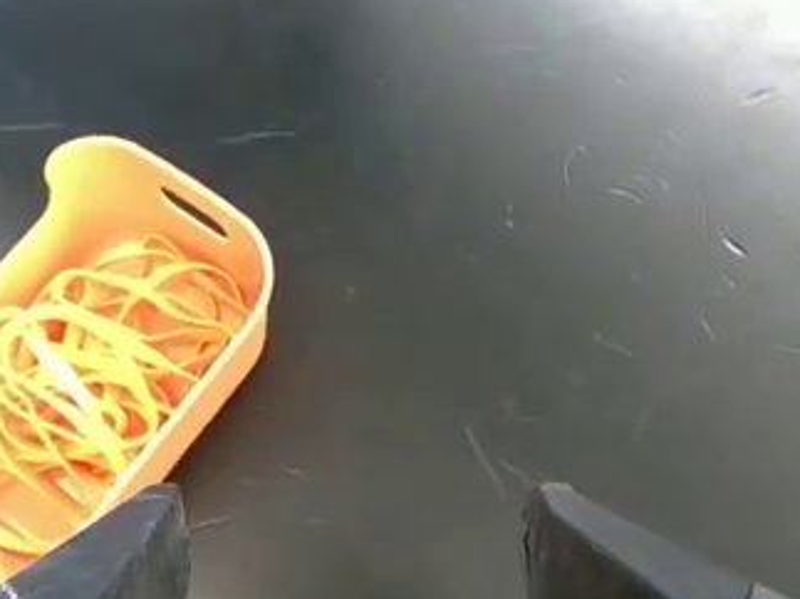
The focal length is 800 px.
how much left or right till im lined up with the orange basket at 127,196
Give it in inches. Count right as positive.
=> -3.0
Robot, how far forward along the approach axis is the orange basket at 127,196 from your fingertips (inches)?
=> 9.0
